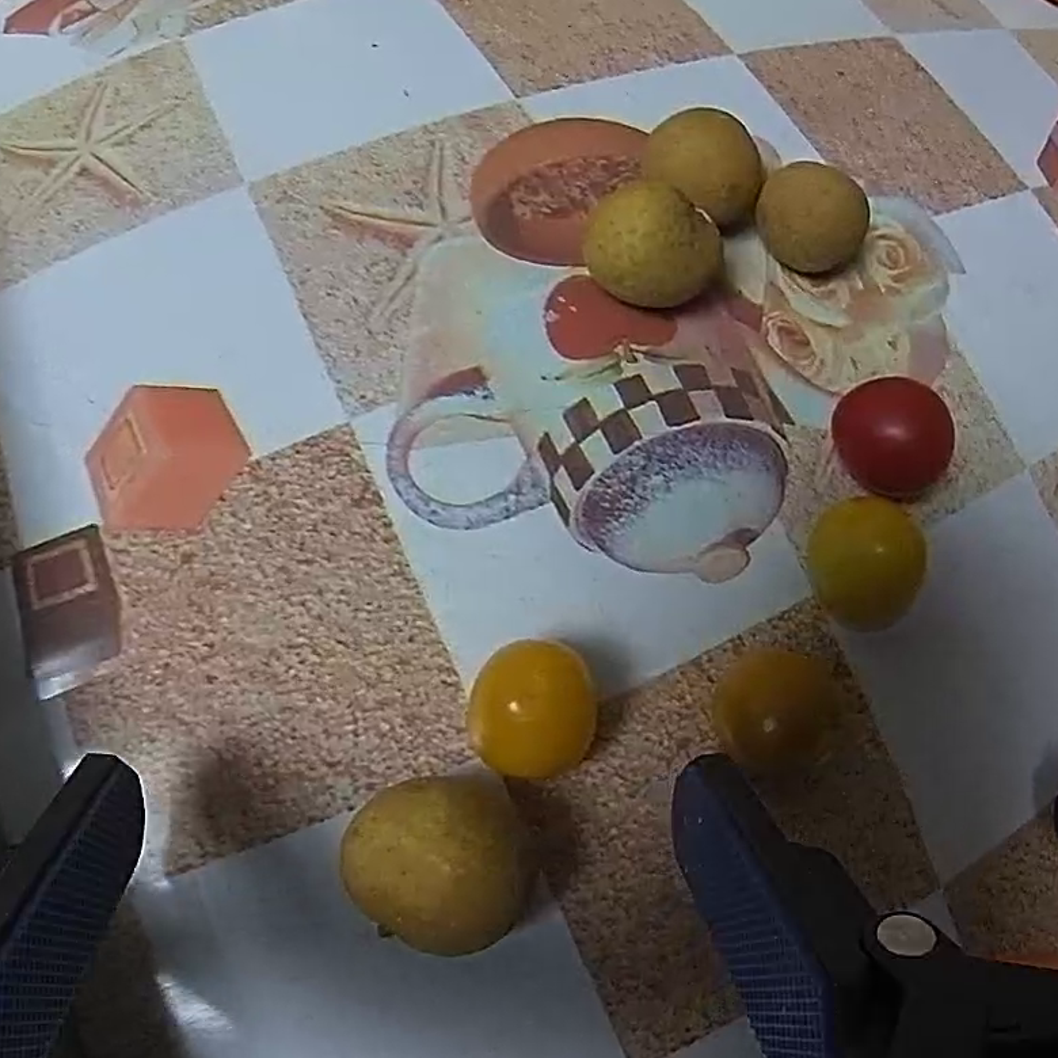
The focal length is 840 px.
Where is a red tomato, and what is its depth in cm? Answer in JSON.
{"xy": [893, 432], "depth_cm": 13.1}
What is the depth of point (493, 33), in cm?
18.4
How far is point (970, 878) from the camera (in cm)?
12.2
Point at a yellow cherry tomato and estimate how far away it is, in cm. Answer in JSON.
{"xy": [532, 701], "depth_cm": 11.9}
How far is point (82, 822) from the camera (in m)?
0.093
